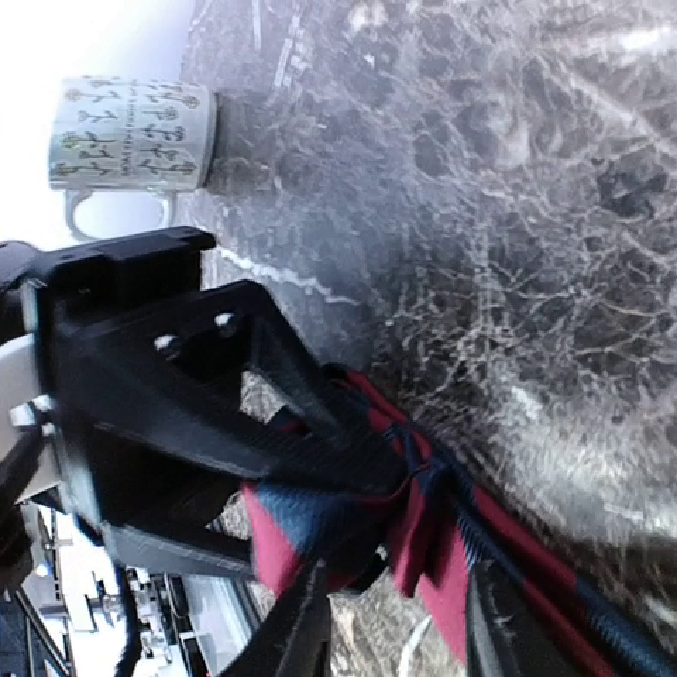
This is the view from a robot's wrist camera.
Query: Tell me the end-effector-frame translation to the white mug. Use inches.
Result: 7.1 inches left, 3.7 inches up and 9.3 inches forward
